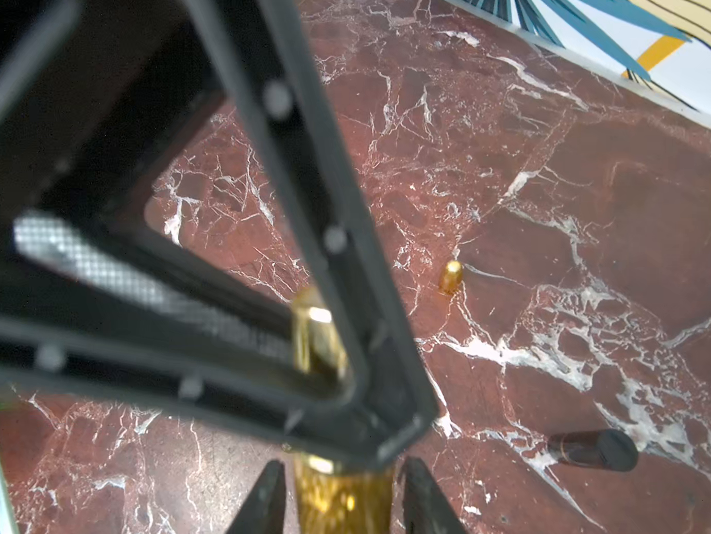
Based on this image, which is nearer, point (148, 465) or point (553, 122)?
point (148, 465)

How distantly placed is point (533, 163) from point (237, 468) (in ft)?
1.276

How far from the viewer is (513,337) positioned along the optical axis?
29.8cm

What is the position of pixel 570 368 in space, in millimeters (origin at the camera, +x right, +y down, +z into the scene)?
(172, 76, 283)

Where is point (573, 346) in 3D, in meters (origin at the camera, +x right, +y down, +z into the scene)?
(0.177, 0.061, 0.289)

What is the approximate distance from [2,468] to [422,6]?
2.270 ft

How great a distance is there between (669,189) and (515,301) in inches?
7.01

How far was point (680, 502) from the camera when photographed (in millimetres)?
240

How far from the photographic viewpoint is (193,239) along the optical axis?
38.6 cm

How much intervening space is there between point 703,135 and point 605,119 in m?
0.083

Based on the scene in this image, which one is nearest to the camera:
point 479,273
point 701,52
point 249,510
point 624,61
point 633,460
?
point 249,510

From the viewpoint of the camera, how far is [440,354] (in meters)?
0.300

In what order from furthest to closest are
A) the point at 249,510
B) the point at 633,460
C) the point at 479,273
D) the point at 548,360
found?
the point at 479,273 > the point at 548,360 > the point at 633,460 > the point at 249,510

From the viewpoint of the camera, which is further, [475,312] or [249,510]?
[475,312]

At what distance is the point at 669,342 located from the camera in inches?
11.08

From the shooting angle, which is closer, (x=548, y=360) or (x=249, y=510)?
(x=249, y=510)

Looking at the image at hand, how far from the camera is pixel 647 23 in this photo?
376mm

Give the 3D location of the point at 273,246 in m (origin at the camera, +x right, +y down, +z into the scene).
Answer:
(-0.088, -0.019, 0.368)

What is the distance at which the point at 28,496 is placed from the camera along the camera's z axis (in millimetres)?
296

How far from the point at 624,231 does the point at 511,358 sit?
0.506ft

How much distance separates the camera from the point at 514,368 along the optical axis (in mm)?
288

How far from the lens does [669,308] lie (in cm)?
29.2

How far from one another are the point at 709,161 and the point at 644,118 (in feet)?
0.223
